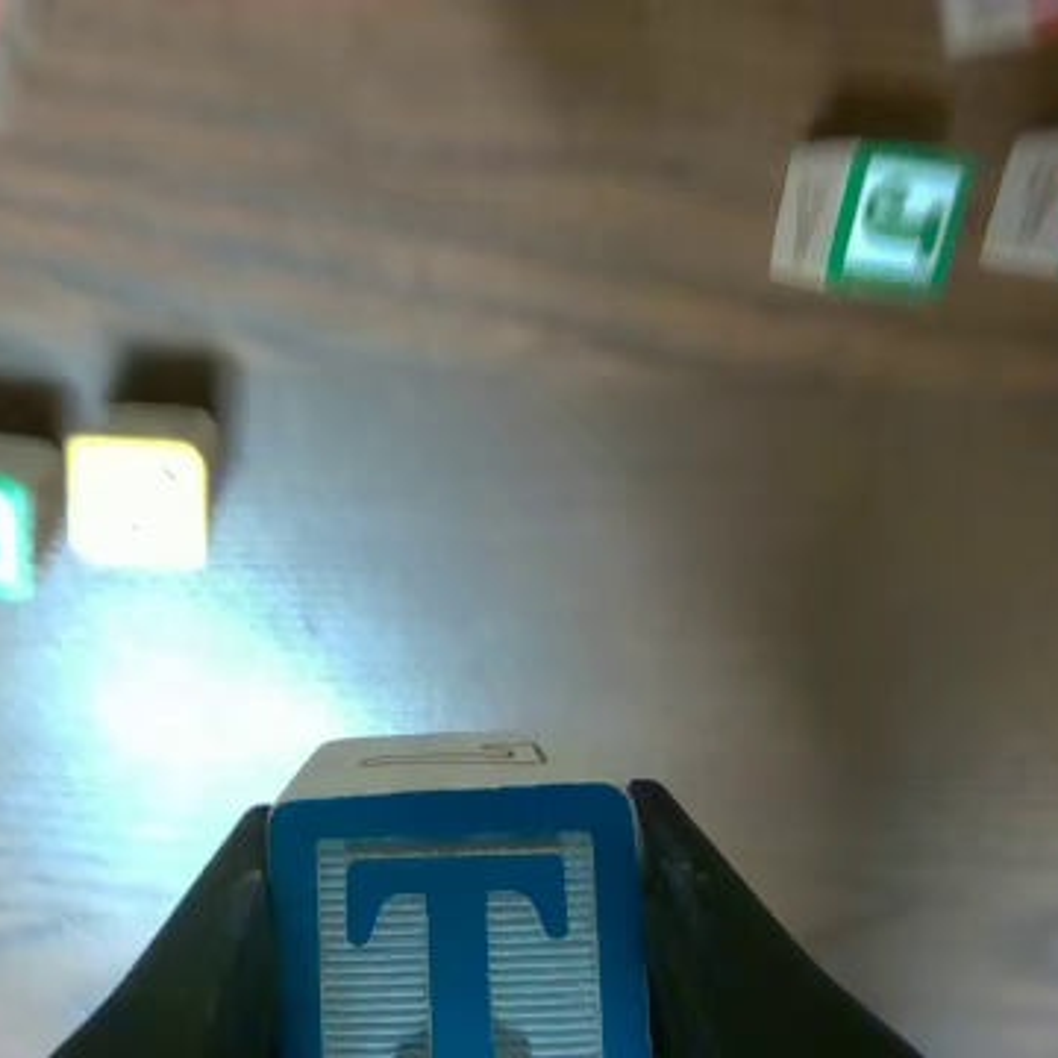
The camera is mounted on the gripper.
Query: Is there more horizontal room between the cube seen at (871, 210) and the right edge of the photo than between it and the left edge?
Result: no
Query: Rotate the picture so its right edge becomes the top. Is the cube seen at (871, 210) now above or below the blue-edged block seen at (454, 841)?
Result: above
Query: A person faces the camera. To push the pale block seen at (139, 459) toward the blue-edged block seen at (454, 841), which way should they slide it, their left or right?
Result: left
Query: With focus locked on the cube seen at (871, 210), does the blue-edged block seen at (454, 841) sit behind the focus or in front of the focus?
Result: in front of the focus
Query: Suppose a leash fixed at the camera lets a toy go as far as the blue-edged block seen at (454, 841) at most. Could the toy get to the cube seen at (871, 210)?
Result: no
